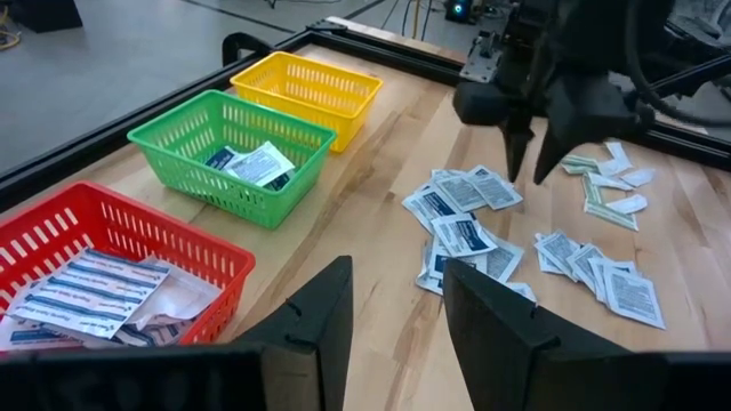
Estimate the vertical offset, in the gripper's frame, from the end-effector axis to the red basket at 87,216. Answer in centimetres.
down by 4.2

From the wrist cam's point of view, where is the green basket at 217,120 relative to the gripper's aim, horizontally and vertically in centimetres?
left by 17.4; up by 0.9

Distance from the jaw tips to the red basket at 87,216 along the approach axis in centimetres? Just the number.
15.4

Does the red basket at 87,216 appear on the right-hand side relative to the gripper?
no

